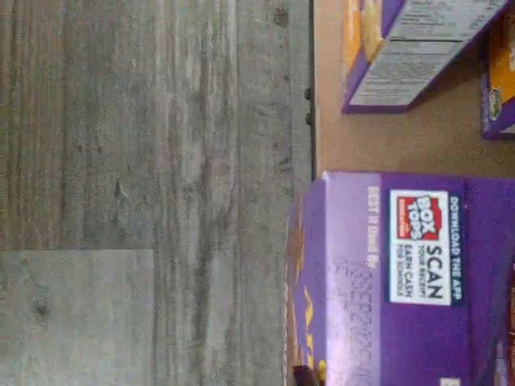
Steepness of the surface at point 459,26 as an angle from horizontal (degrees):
90
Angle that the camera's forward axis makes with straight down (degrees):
6
